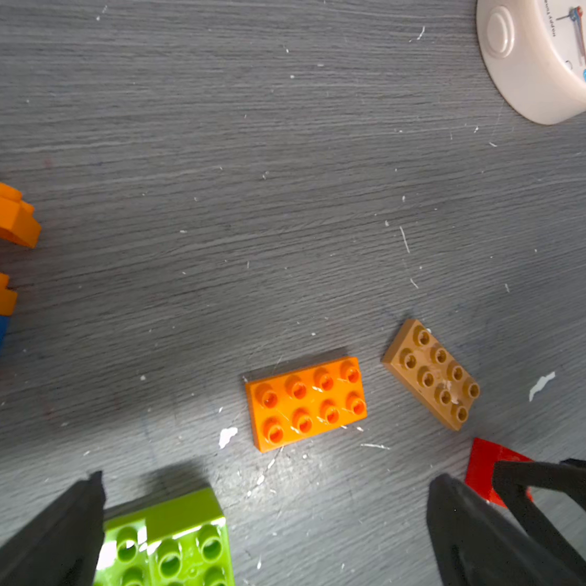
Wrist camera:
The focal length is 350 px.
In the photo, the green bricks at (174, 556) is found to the left of the gripper.
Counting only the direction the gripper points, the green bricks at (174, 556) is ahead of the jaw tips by 0.017 meters.
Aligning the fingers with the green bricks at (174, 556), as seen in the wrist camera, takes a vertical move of 0.054 meters down.
